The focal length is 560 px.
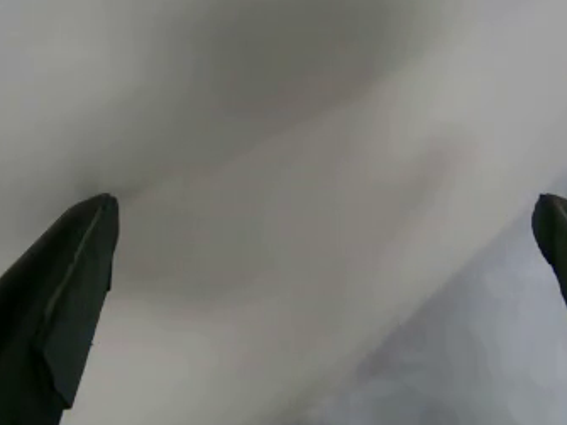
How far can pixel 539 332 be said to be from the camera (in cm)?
64.1

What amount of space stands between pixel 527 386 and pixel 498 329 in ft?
0.233

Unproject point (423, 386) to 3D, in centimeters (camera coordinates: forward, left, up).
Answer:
(66.9, -17.1, -21.3)

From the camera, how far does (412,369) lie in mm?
679

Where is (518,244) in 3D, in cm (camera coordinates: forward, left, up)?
(67.6, -28.9, -4.0)

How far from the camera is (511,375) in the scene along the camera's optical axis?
2.098 feet

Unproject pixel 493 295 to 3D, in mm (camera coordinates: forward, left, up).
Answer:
(669, -256, -101)

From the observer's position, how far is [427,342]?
681mm

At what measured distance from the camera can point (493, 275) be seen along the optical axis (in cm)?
67.5

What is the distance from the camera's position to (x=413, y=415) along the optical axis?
0.664 meters

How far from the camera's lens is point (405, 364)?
683 millimetres

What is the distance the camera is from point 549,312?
2.112ft

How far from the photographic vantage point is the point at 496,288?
0.670m
